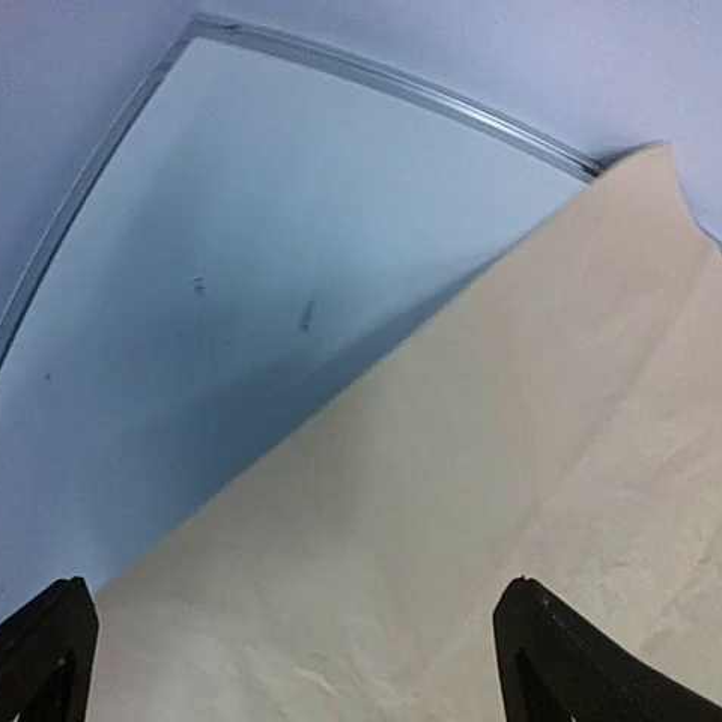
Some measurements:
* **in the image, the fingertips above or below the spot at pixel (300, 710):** above
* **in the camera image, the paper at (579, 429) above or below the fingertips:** above
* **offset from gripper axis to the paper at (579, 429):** 17.5 cm right and 8.1 cm down
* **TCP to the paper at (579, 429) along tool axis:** 17.8 cm
